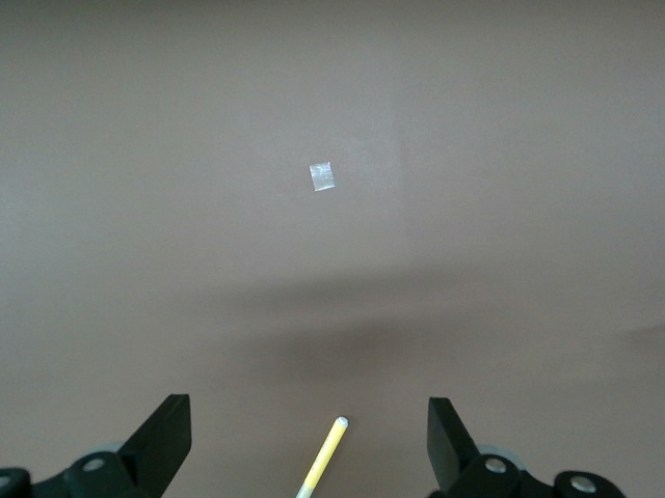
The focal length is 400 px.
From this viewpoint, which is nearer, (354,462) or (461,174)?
(461,174)

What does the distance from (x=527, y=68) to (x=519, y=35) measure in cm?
3.8

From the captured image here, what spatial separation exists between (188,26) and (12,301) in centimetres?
39.6

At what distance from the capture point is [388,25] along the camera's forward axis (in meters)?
0.45

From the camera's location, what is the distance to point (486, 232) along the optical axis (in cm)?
47.3

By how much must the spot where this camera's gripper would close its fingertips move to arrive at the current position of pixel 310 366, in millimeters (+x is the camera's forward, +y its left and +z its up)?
(330, 21, -77)

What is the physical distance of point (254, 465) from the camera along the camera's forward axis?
510mm

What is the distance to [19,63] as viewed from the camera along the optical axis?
462 millimetres

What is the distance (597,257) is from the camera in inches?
18.64

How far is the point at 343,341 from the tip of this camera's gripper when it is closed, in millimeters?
330

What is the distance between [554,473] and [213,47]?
663mm

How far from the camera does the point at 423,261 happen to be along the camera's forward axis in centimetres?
47.8

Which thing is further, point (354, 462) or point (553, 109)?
point (354, 462)

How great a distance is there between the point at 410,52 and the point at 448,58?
4.3 centimetres

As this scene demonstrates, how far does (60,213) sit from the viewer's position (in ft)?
1.58

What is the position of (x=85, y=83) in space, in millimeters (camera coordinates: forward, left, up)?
(463, 290, 198)

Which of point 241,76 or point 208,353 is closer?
point 241,76

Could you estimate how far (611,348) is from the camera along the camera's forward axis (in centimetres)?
48.5

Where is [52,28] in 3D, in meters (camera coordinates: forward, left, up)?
(0.457, 0.324, 0.257)

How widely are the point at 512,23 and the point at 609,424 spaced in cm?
49.5

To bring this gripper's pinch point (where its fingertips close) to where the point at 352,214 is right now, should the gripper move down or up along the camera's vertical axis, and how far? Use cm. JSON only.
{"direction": "up", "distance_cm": 10.8}

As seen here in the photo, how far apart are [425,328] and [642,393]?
0.28m

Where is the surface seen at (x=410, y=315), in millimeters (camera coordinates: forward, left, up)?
(485, -90, -75)

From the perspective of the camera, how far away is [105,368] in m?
0.50

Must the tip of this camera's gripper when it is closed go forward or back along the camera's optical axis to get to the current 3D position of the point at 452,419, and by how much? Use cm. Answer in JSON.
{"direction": "back", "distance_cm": 3.5}
